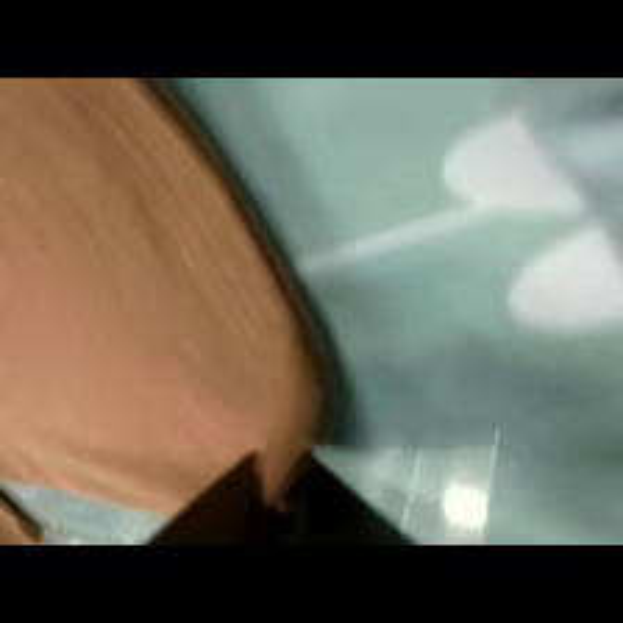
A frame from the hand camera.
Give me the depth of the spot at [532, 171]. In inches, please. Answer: 3.8 in.
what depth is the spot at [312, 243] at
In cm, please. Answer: 12.6 cm.
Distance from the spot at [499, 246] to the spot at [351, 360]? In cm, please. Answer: 4.5 cm.
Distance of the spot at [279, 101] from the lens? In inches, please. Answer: 4.4 in.
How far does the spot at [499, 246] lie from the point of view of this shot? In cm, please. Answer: 10.8 cm.
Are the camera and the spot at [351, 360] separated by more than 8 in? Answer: Nope.
